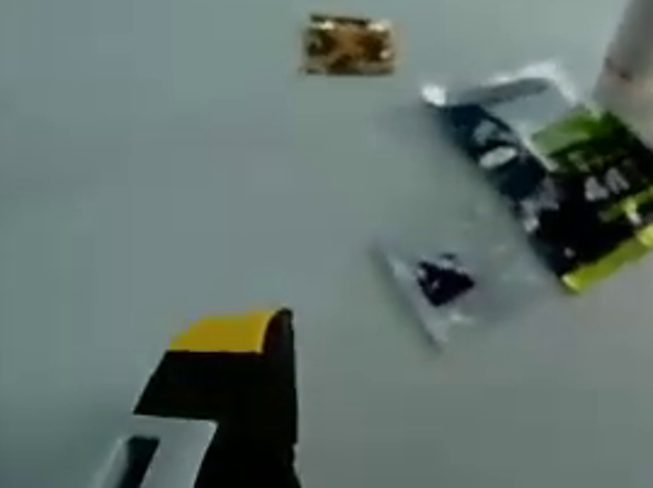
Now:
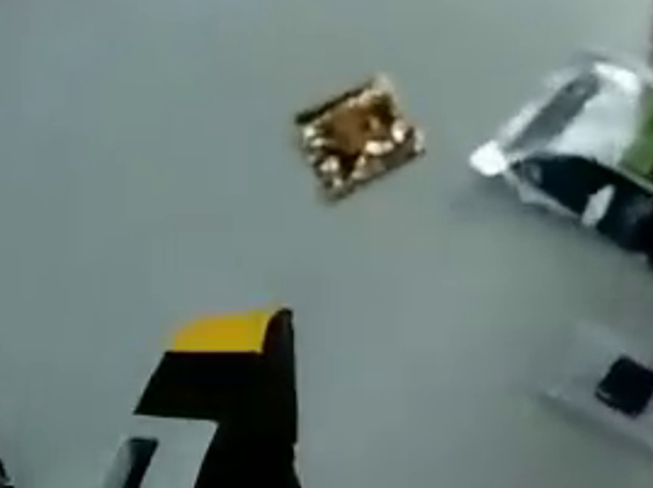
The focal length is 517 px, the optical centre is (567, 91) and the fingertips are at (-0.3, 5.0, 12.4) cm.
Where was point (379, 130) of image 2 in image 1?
[368, 49]
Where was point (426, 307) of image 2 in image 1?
[333, 160]
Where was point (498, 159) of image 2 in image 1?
[442, 97]
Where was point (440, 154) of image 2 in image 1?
[403, 78]
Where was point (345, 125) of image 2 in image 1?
[345, 37]
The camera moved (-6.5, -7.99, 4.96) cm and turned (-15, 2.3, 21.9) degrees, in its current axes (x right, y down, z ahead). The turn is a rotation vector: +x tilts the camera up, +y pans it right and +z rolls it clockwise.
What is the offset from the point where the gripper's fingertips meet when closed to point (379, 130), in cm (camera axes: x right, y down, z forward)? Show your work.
Same point in image 1: (368, 49)
Lens distortion: small
Corrected for the turn = (368, 49) rotated by (15, -2.3, -21.9) degrees = (308, -4)
Disparity in y = -4 - 130 = -134 px
Pixels from centre = -4 - 91 = -95 px
Depth = (focal length × move down - pixels from centre × move ahead) / disparity = (517 × (-7.99) - (-95) × 4.96) / (-134) = (-4130.83 - (-471.2)) / (-134) = -3659.63 / (-134) = 27.3 cm
Right of the camera ≈ -10.4 cm
Down from the camera ≈ 2.2 cm
From the fingertips = (right, down, depth) - fingertips = (-10.4, 2.2, 27.3) - (-0.3, 5.0, 12.4) = (-10.1, -2.8, 14.9) cm
Between the fingers? no
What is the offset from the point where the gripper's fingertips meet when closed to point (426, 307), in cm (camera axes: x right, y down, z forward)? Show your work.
Same point in image 1: (333, 160)
Lens distortion: large, but it mostly cancels out here
Corrected for the turn = (333, 160) rotated by (15, -2.3, -21.9) degrees = (331, 113)
Disparity in y = 113 - 307 = -194 px
Pixels from centre = 113 - 91 = 22 px
Depth = (focal length × move down - pixels from centre × move ahead) / disparity = (517 × (-7.99) - 22 × 4.96) / (-194) = (-4130.83 - 109.12) / (-194) = -4239.95 / (-194) = 21.9 cm
Right of the camera ≈ -6.6 cm
Down from the camera ≈ 10.0 cm
From the fingertips = (right, down, depth) - fingertips = (-6.6, 10.0, 21.9) - (-0.3, 5.0, 12.4) = (-6.3, 5.0, 9.5) cm
Between the fingers? no
